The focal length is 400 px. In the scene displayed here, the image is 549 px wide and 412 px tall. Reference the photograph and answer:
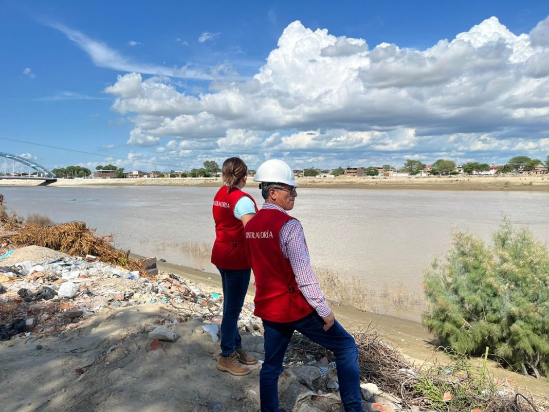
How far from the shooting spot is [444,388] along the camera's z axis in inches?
132

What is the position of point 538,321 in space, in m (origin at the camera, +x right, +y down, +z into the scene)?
(3.66, 1.60, 5.53)

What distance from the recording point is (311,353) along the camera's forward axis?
4105 millimetres

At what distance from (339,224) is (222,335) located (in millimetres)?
19448

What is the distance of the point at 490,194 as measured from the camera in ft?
143

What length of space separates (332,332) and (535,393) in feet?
12.8

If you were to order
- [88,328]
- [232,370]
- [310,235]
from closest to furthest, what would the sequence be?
[232,370] → [88,328] → [310,235]

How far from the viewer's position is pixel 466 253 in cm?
638

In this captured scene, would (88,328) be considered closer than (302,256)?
No

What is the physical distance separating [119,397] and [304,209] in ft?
94.4

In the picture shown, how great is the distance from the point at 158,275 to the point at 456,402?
691 cm

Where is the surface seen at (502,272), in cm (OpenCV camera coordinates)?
(343, 100, 600)

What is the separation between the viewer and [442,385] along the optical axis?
3.34 meters

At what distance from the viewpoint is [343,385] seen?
9.04 feet

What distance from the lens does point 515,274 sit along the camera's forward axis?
583 cm

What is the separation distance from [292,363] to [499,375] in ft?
11.2

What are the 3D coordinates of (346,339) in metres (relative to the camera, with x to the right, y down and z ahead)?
(0.49, 0.91, 2.71)

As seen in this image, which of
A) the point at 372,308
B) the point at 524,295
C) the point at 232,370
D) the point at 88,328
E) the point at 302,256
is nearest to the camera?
the point at 302,256

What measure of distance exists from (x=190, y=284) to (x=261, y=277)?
20.8ft

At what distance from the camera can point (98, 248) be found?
382 inches

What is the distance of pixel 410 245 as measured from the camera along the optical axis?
1585 centimetres

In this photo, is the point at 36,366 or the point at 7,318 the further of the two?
the point at 7,318

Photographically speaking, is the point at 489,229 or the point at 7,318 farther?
the point at 489,229
